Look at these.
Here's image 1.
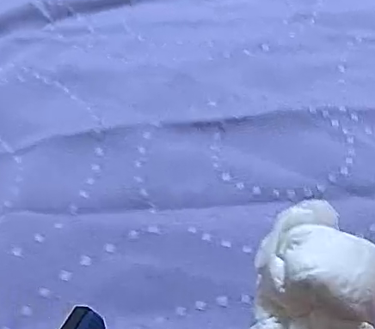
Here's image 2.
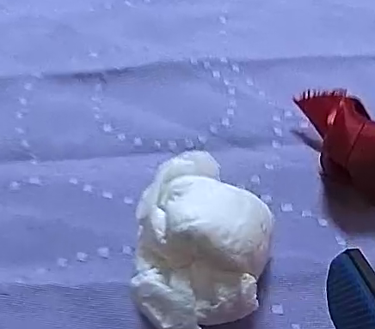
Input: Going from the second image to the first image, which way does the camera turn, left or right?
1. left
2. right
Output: 1.
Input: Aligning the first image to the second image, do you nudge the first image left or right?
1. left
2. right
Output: 1.
